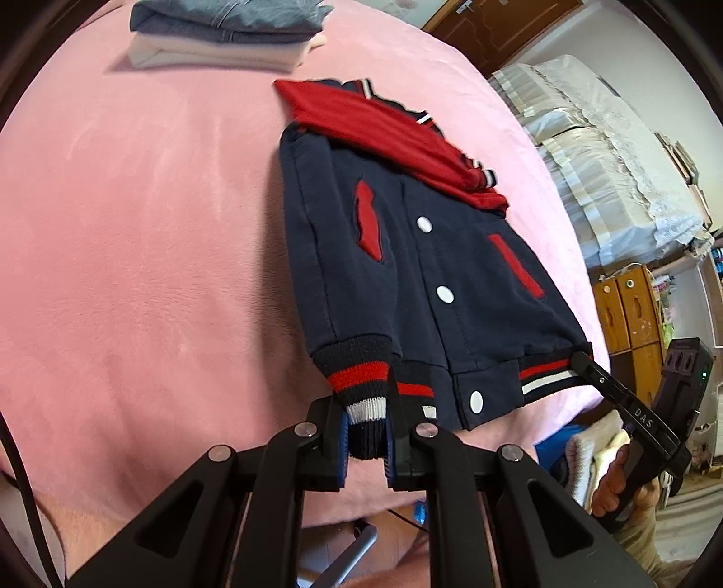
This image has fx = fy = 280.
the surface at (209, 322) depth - 14.8 centimeters
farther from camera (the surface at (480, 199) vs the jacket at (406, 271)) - The surface at (480, 199)
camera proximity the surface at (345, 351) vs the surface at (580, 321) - The surface at (345, 351)
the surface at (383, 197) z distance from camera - 23.3 centimeters
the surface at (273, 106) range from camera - 22.5 centimeters
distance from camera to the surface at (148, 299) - 13.2 centimeters
